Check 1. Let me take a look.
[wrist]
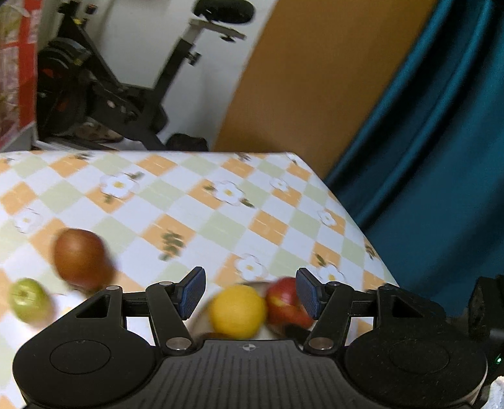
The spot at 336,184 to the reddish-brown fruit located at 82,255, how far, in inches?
Somewhere around 24.5 in.
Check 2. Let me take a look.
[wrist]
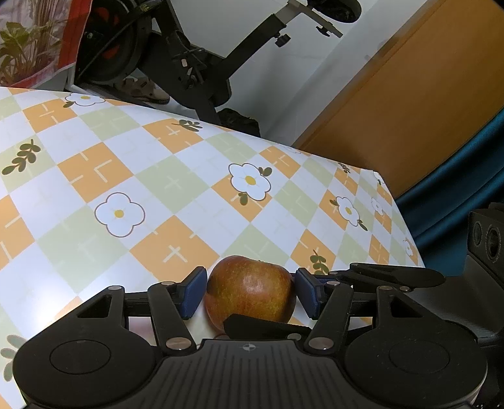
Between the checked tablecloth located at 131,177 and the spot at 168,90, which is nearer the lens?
The checked tablecloth located at 131,177 is closer.
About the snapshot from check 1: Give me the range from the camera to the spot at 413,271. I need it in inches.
Around 15.9 in.
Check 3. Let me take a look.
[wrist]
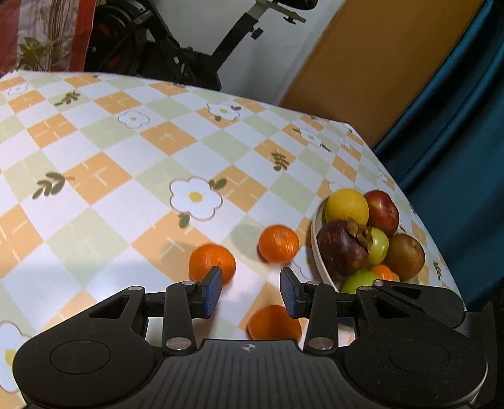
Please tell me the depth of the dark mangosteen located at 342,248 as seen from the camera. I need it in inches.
Roughly 8.2 in.
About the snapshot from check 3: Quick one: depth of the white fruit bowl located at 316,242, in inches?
It's about 9.0 in away.
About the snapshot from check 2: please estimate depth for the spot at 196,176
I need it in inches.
9.4 in.
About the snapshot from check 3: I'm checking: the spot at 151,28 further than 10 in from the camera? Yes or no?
Yes
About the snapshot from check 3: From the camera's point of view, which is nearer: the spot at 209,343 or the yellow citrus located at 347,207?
The spot at 209,343, I think.
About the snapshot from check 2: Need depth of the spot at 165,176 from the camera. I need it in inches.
That's 8.7 in.
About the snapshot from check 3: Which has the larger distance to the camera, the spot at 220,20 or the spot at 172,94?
The spot at 220,20 is further.
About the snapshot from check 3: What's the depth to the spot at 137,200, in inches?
8.1 in from the camera.
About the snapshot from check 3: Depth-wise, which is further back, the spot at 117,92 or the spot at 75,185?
The spot at 117,92 is the farther one.
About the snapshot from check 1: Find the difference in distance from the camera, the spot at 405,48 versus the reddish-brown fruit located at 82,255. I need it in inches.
Estimated 8.0 in.
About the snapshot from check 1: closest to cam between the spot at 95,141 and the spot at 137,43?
The spot at 137,43 is in front.
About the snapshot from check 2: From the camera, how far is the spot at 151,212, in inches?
It's about 7.5 in away.
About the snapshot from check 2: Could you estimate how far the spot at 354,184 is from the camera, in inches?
Estimated at 17.1 in.
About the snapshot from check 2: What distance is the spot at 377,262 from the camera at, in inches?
I'd estimate 12.9 in.
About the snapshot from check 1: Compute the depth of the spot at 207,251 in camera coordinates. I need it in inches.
11.9 in from the camera.
